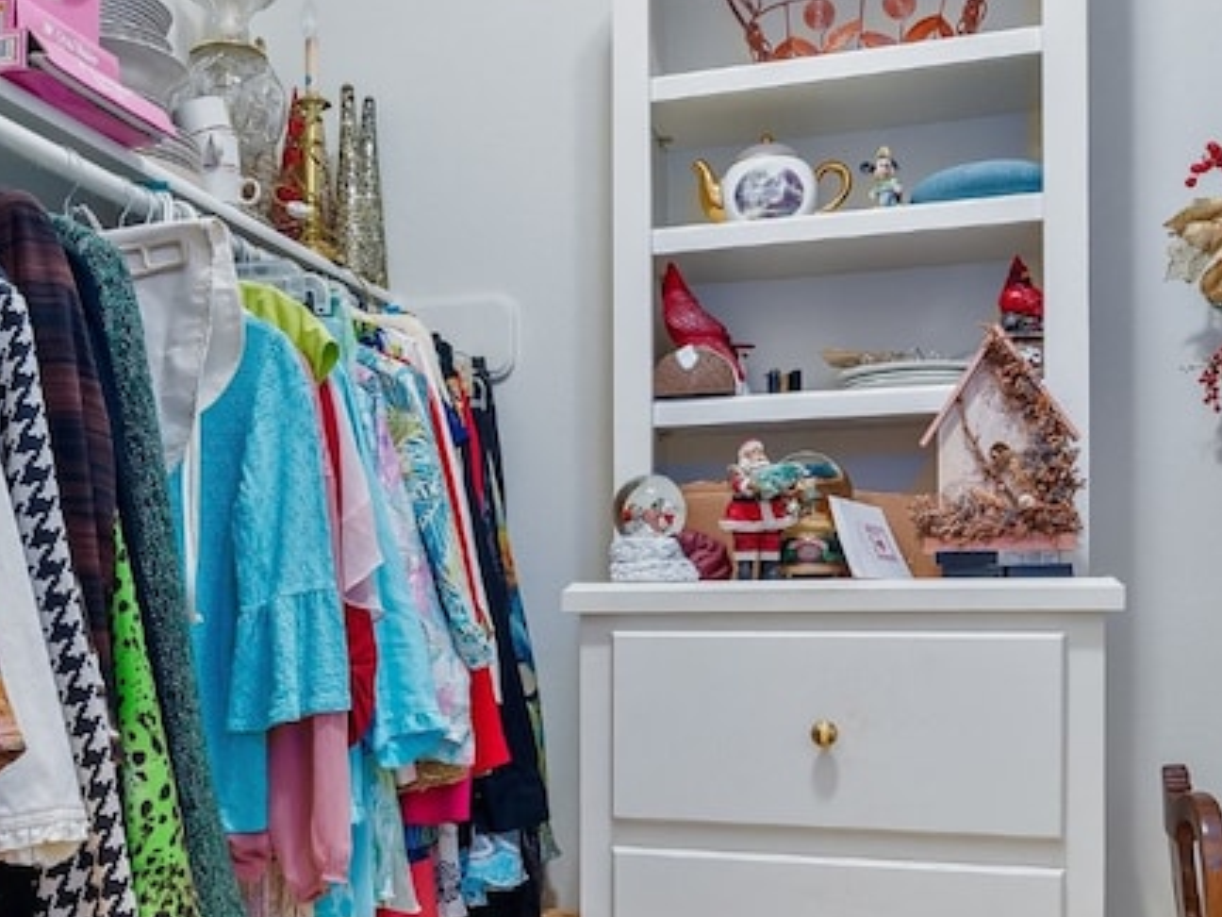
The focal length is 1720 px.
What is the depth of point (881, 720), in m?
1.828
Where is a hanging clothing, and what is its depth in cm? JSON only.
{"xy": [94, 875], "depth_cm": 125.3}
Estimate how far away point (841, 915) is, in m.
1.842
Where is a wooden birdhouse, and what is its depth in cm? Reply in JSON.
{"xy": [1002, 462], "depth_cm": 191.3}
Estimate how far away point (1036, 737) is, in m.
1.773
